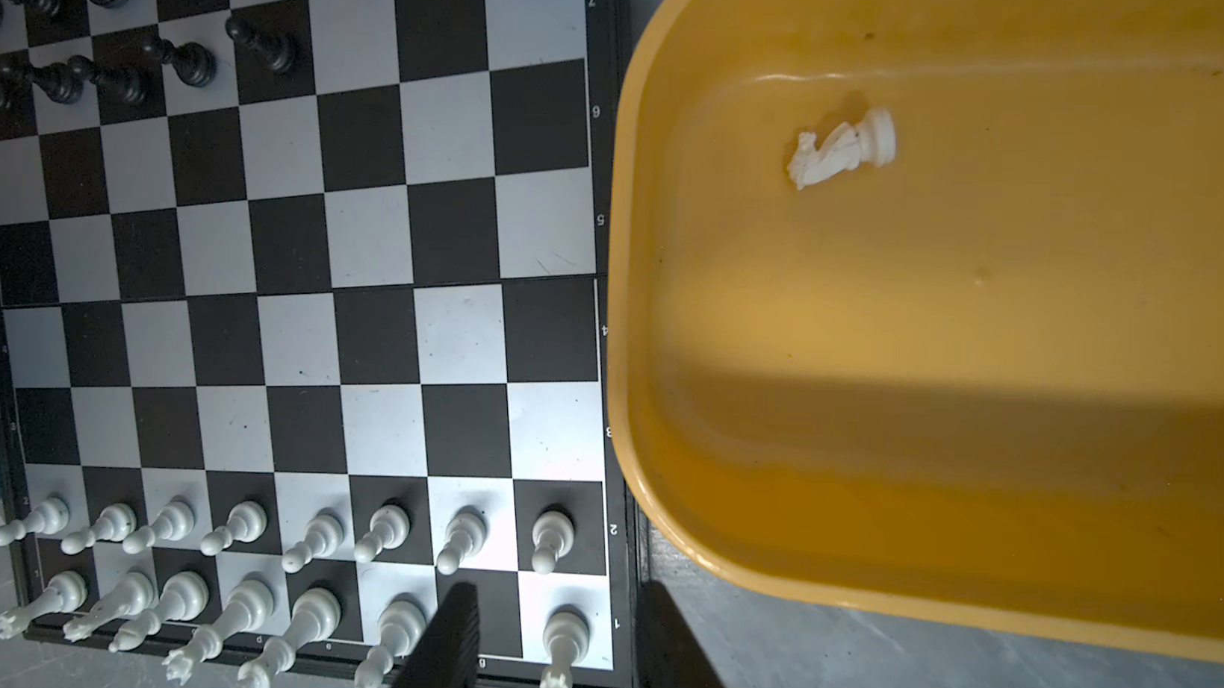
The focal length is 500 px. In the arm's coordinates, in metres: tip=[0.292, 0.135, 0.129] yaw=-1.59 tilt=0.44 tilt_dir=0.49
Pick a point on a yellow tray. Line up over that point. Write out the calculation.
Yellow tray: at (948, 367)
Spot straight below the gripper: (607, 443)
Offset right in the picture ≈ 0.118 m
Offset up in the picture ≈ 0.027 m
Picture right, in the arm's axes = (cos(yaw), sin(yaw)) = (cos(-1.59), sin(-1.59)) = (-0.019, -1.000)
Picture up, in the arm's axes = (-sin(yaw), cos(yaw)) = (1.000, -0.019)
Move = offset right × picture right + offset up × picture up = 0.118 × (-0.019, -1.000) + 0.027 × (1.000, -0.019) = (0.025, -0.119) m
Target = tip + move = (0.292, 0.135) + (0.025, -0.119) = (0.317, 0.016) m
Length of the move = √(0.025² + (-0.119)²) = 0.122 m
Lined up to begin with (within 0.02 m)? 0.122 ≥ 0.02, so no
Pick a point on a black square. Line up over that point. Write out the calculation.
Black square: at (539, 97)
Spot straight below the gripper: (607, 443)
Offset right in the picture ≈ -0.025 m
Offset up in the picture ≈ 0.119 m
Picture right, in the arm's axes = (cos(yaw), sin(yaw)) = (cos(-1.59), sin(-1.59)) = (-0.019, -1.000)
Picture up, in the arm's axes = (-sin(yaw), cos(yaw)) = (1.000, -0.019)
Move = offset right × picture right + offset up × picture up = -0.025 × (-0.019, -1.000) + 0.119 × (1.000, -0.019) = (0.119, 0.023) m
Target = tip + move = (0.292, 0.135) + (0.119, 0.023) = (0.411, 0.158) m
Length of the move = √(0.119² + 0.023²) = 0.121 m
Lined up to begin with (within 0.02 m)? 0.121 ≥ 0.02, so no
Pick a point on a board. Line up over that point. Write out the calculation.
Board: at (290, 271)
Spot straight below the gripper: (607, 443)
Offset right in the picture ≈ -0.131 m
Offset up in the picture ≈ 0.060 m
Picture right, in the arm's axes = (cos(yaw), sin(yaw)) = (cos(-1.59), sin(-1.59)) = (-0.019, -1.000)
Picture up, in the arm's axes = (-sin(yaw), cos(yaw)) = (1.000, -0.019)
Move = offset right × picture right + offset up × picture up = -0.131 × (-0.019, -1.000) + 0.060 × (1.000, -0.019) = (0.062, 0.130) m
Target = tip + move = (0.292, 0.135) + (0.062, 0.130) = (0.354, 0.265) m
Length of the move = √(0.062² + 0.130²) = 0.144 m
Lined up to begin with (within 0.02 m)? 0.144 ≥ 0.02, so no
